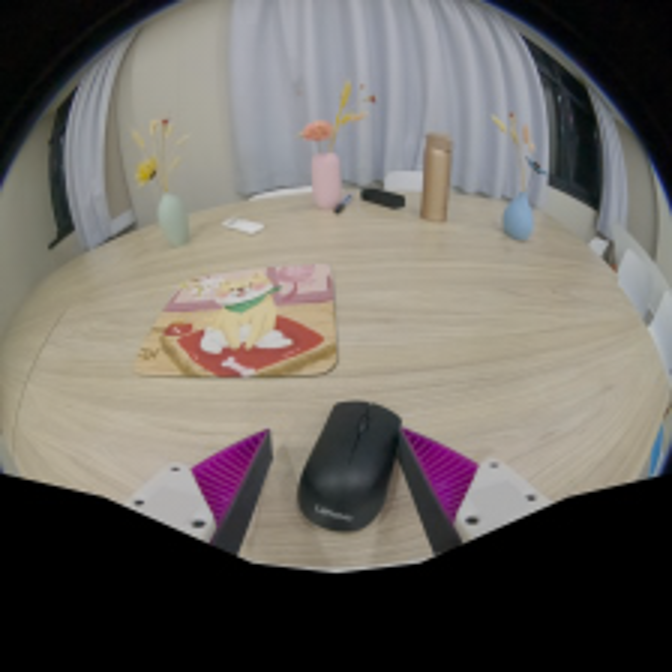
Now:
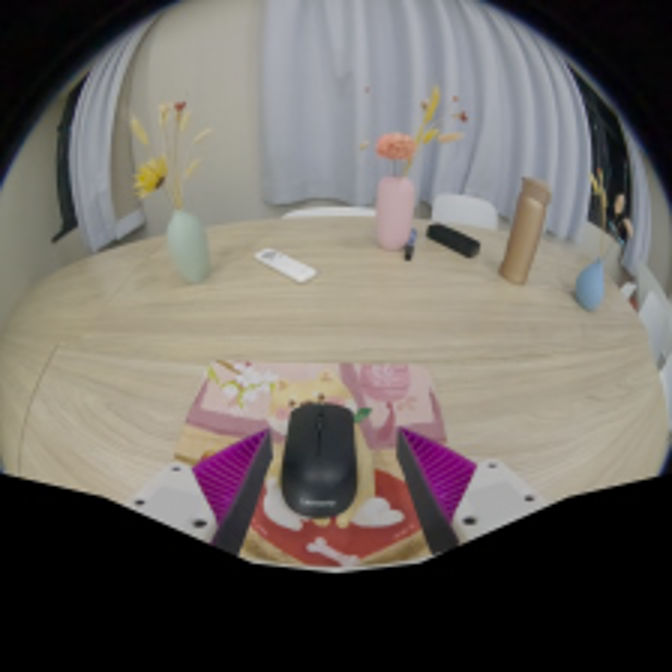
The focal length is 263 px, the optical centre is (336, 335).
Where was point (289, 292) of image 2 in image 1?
[243, 240]
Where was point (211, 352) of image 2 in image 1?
[185, 276]
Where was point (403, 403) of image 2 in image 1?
[305, 282]
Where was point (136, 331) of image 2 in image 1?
[133, 279]
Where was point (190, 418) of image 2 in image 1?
[166, 309]
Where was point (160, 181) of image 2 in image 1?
[153, 173]
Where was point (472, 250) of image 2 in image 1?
[397, 203]
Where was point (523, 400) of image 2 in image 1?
[414, 283]
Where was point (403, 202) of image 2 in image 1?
[330, 170]
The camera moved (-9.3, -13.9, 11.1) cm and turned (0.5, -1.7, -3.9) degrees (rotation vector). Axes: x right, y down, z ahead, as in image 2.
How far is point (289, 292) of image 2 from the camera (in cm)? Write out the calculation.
Same point in image 1: (243, 240)
Lens distortion: too large to triangulate
Depth by eye ≈ 39.0 cm
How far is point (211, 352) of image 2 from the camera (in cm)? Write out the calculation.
Same point in image 1: (185, 276)
Lens distortion: too large to triangulate
Depth by eye ≈ 30.1 cm
